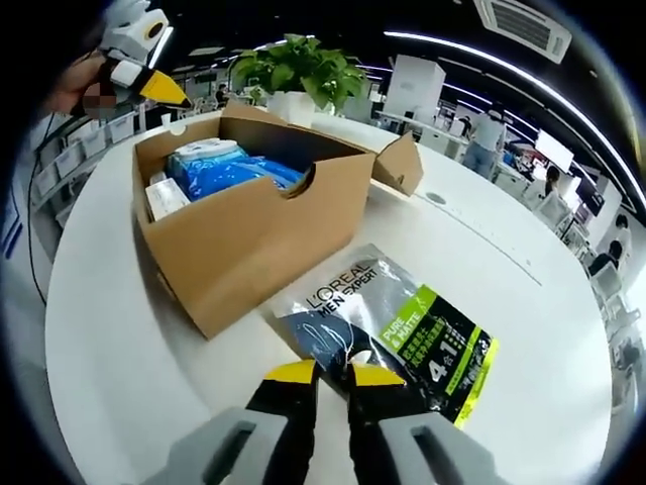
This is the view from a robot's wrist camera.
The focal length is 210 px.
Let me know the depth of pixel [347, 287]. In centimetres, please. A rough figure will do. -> 16cm
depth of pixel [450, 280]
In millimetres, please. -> 191mm
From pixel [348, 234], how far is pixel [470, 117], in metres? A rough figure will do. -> 6.66m
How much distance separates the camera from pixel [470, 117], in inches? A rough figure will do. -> 155in
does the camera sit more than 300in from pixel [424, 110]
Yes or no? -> No
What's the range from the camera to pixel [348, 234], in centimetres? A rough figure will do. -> 19cm
